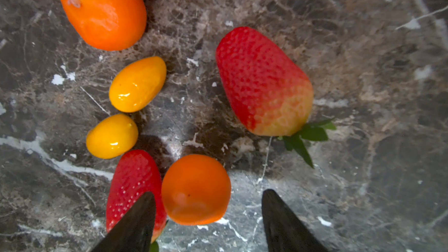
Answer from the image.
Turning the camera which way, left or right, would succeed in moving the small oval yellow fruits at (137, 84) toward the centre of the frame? left
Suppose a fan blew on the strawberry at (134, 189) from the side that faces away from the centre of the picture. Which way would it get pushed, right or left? right
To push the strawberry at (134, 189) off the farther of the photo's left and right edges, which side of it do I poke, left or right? left
